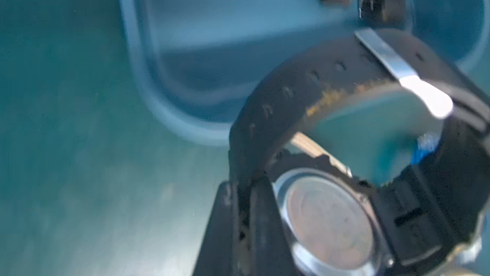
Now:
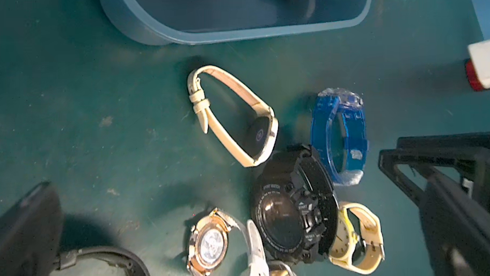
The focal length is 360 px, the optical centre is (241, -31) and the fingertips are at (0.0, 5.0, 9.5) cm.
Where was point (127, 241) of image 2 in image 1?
out of view
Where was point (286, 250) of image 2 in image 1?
out of view
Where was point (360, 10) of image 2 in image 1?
[473, 41]
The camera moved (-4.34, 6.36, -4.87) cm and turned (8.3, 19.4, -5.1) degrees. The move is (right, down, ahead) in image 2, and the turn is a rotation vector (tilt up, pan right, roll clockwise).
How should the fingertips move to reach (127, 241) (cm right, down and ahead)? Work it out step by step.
Same point in image 1: out of view, so can't triangulate
Depth by eye ≈ 21.7 cm
Right of the camera ≈ -6.9 cm
Down from the camera ≈ 15.3 cm
From the fingertips = (right, down, depth) − fingertips = (-6.9, 15.3, 21.7) − (0.0, 5.0, 9.5) = (-6.9, 10.3, 12.2) cm
Between the fingers? no
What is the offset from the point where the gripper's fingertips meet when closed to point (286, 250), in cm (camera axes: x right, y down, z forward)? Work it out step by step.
Same point in image 1: out of view, so can't triangulate
Depth by eye ≈ 24.4 cm
Right of the camera ≈ 3.0 cm
Down from the camera ≈ 17.8 cm
From the fingertips = (right, down, depth) − fingertips = (3.0, 17.8, 24.4) − (0.0, 5.0, 9.5) = (3.0, 12.8, 14.9) cm
Between the fingers? no
